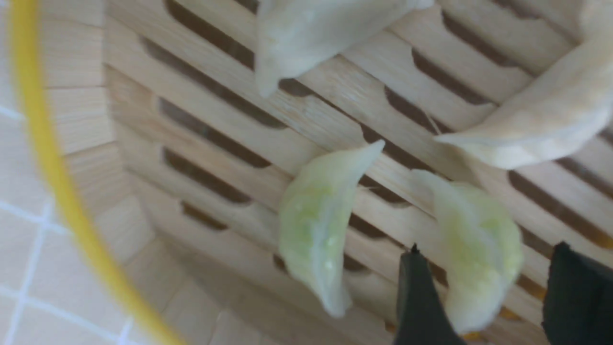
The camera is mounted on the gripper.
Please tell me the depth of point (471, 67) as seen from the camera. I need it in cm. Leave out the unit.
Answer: 14.5
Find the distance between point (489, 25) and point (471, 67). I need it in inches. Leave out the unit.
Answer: 0.6
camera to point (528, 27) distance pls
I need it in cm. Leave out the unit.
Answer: 14.2
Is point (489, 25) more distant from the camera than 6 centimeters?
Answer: yes
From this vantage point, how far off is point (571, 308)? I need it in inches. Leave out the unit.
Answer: 3.8
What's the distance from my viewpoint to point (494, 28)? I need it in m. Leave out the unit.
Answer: 0.143
